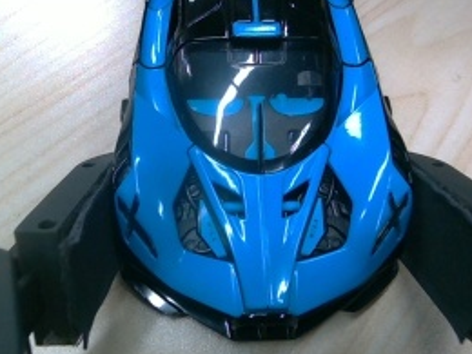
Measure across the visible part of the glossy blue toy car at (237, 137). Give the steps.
Real size ≈ 5.9 cm
Edges: (120, 137), (398, 137)
Size in the image = 398 - 120 = 278 px
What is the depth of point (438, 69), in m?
0.14
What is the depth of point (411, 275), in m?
0.09
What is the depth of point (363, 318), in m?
0.10
